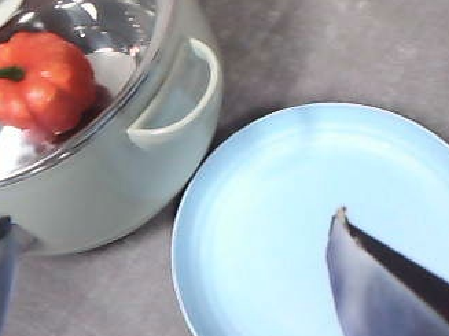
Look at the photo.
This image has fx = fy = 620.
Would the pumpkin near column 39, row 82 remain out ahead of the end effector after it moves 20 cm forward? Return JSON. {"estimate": true}
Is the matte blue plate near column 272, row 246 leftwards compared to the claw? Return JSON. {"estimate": false}
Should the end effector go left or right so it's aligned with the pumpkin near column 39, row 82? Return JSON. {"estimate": "left"}
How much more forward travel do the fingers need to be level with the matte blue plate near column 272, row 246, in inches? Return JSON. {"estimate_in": 9.5}
